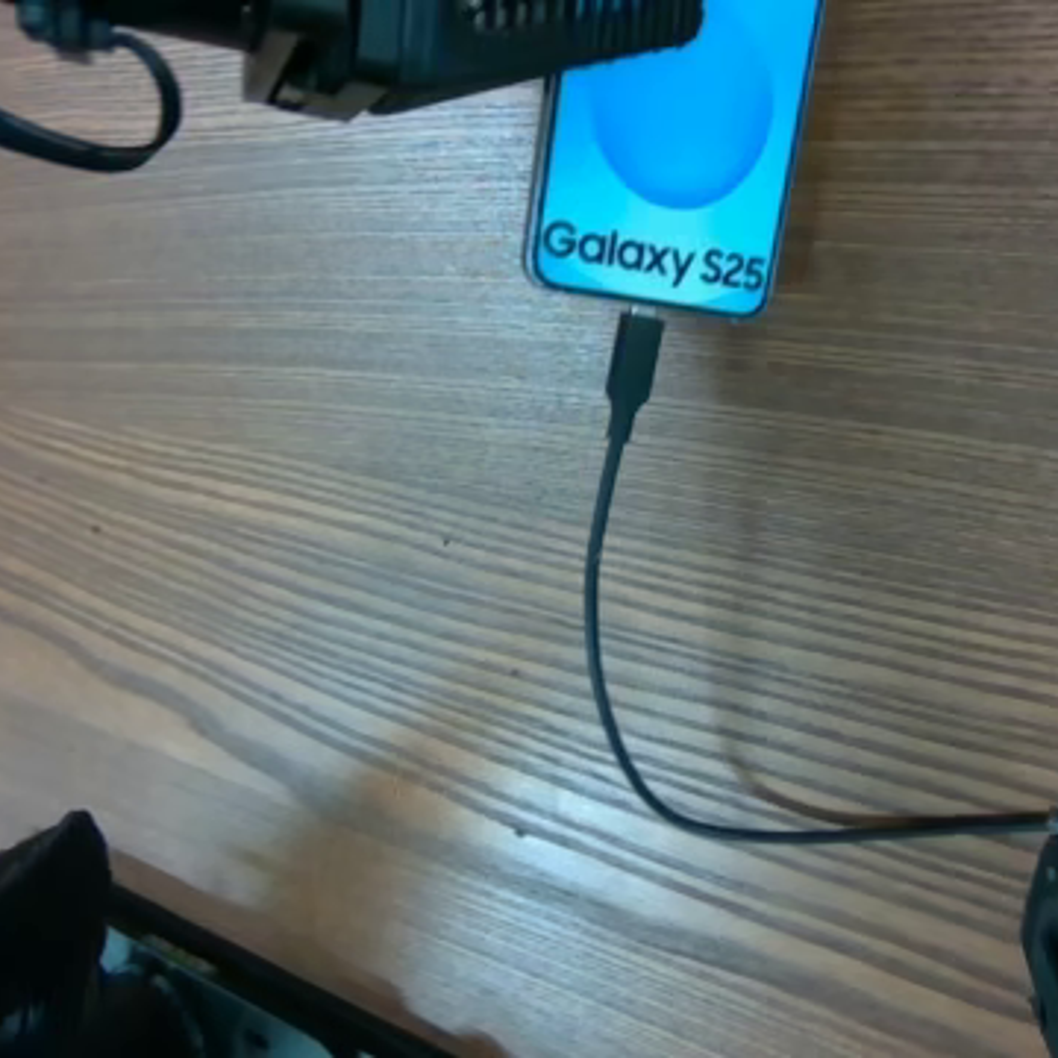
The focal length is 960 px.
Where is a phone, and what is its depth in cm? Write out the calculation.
Location: (674, 121)
Endpoints: (543, 121), (793, 162)
Apparent span = sqrt((793 - 543)**2 + (162 - 121)**2) = 253 px
Physical span ~ 6.5 cm
Distance = focal length * physical span / apparent span = 960 * 6.5 / 253 = 24.7 cm
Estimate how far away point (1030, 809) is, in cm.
26.3
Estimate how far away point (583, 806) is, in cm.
33.5
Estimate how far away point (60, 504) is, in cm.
45.3
